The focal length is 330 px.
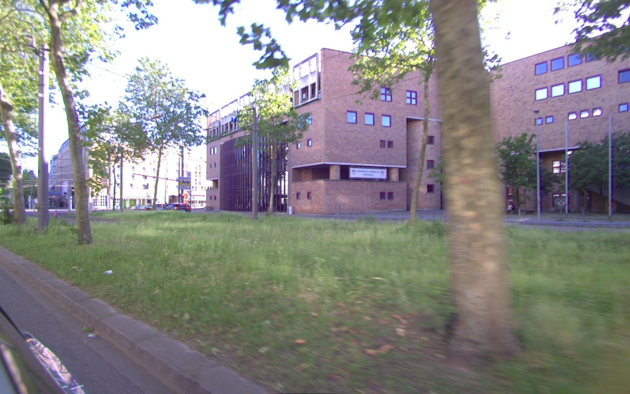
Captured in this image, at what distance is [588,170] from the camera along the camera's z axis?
1171 inches

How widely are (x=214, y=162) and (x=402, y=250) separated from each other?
62467 mm

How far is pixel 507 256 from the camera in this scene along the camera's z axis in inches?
297

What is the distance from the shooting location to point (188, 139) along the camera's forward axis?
31120mm

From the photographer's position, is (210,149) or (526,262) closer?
(526,262)

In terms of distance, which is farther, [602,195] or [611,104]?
[611,104]

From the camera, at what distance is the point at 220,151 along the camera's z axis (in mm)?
65209

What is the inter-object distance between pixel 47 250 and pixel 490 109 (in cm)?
996

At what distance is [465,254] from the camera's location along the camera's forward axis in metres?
7.53

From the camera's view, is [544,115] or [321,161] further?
[544,115]

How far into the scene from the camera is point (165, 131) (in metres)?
30.1

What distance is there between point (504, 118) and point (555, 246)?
45103 mm

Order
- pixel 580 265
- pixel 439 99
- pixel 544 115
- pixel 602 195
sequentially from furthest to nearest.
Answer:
1. pixel 544 115
2. pixel 602 195
3. pixel 580 265
4. pixel 439 99

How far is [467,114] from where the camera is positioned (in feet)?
8.00

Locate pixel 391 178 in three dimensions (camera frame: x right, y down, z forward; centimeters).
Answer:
(1082, -231, 4373)

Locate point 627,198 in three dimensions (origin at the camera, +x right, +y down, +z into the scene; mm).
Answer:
(34103, 264, 35188)

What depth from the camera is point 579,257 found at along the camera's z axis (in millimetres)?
7084

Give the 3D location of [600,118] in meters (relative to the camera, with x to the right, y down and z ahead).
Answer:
(34.05, -8.82, 38.33)

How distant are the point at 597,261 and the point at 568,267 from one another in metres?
1.24

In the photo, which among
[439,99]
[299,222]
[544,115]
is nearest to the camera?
[439,99]

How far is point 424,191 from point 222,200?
3350cm

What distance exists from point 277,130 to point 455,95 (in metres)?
20.6

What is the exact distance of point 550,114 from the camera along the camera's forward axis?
42225 mm
